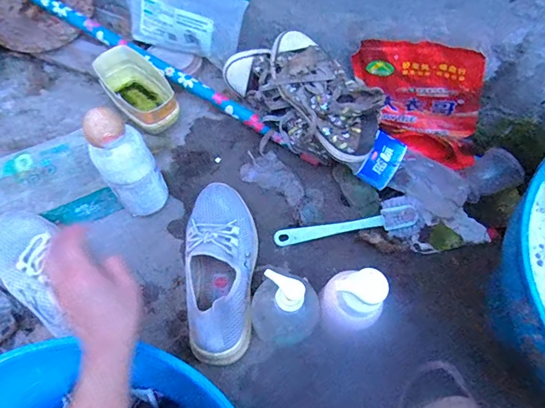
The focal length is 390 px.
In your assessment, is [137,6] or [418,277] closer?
[418,277]

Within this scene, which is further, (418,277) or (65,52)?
(65,52)

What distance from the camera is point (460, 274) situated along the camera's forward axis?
564 mm

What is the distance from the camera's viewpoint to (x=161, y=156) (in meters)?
0.619

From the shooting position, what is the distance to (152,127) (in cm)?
60.2

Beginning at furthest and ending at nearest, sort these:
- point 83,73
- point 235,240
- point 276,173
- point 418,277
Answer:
point 83,73 → point 276,173 → point 418,277 → point 235,240

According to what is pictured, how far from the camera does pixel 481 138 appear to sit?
0.640 meters

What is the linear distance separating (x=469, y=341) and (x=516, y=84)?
361mm

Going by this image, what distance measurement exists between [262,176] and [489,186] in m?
0.345

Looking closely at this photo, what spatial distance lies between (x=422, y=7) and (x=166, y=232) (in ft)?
1.521

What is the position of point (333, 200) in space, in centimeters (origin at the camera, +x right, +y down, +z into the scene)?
(9.3, -0.5, 59.7)

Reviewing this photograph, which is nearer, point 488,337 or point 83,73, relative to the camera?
point 488,337

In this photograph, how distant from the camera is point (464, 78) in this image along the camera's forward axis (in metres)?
0.554

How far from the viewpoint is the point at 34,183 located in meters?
0.592

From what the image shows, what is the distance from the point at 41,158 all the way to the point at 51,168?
0.082 feet

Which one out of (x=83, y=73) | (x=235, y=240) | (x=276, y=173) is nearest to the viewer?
(x=235, y=240)

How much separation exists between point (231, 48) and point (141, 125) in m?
0.191

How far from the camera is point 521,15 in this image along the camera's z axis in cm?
47.1

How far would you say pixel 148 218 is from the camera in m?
0.578

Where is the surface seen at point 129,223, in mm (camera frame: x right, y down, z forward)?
(-210, 28, 573)

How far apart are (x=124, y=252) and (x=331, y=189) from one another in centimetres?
31.6

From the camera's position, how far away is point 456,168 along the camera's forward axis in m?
0.595

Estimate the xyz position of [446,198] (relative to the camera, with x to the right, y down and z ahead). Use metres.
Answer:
(0.249, -0.009, 0.557)
